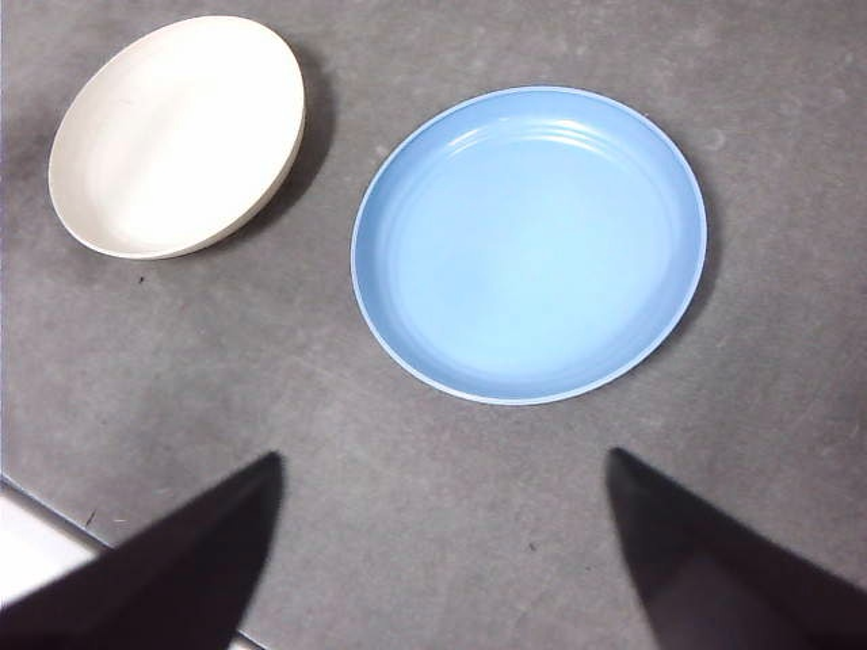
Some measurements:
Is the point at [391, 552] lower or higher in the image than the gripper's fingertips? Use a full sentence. In the image, the point at [391, 552] appears lower than the gripper's fingertips.
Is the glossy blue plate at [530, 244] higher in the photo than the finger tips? Yes.
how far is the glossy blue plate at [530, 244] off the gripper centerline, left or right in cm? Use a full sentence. The side-to-side move that centers the gripper on the glossy blue plate is 5.2cm right.
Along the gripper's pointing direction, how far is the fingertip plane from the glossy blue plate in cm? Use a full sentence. Measured along the approach axis, the fingertips are short of the glossy blue plate by 25.8cm.
